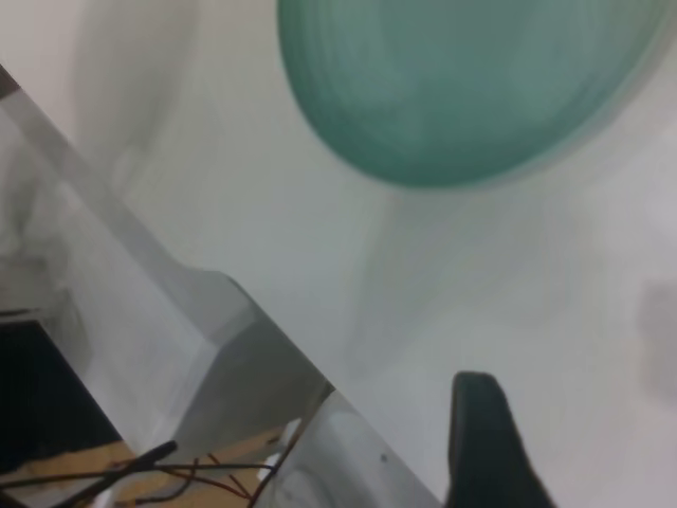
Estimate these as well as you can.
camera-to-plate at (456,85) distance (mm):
316
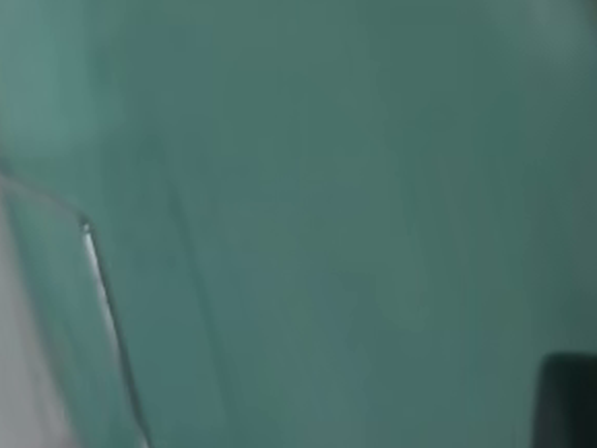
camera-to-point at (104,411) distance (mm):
317
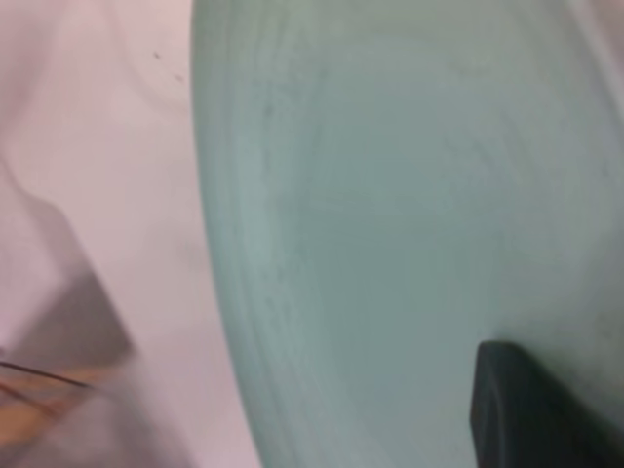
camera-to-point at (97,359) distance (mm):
426
